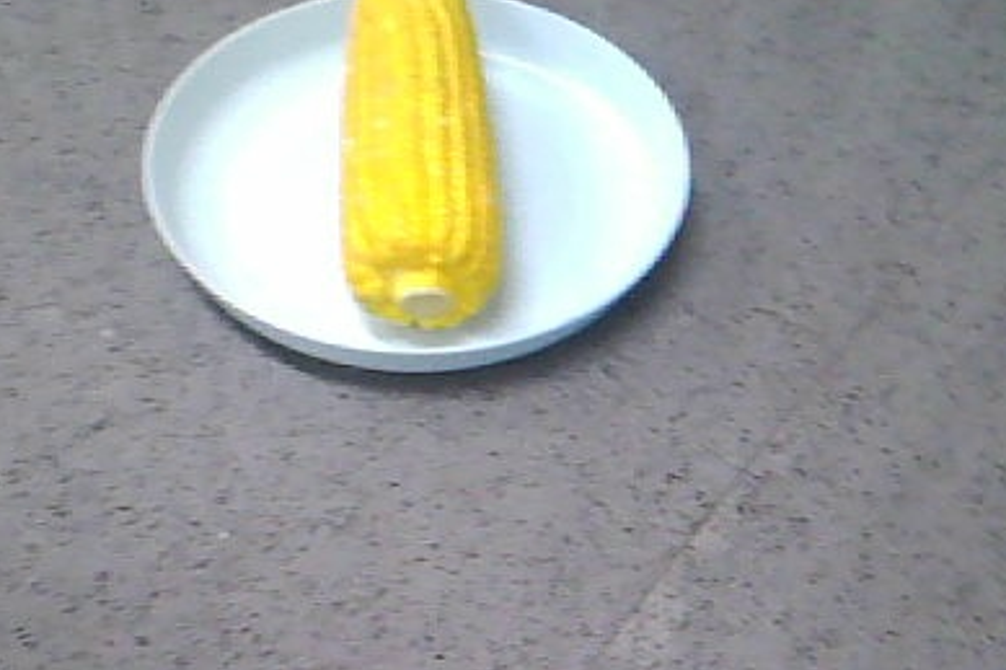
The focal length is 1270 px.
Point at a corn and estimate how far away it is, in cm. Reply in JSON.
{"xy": [420, 148], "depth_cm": 39.3}
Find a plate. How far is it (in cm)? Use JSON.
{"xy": [241, 174], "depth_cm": 44.9}
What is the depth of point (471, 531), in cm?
37.2
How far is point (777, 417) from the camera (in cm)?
40.0
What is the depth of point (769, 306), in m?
0.427
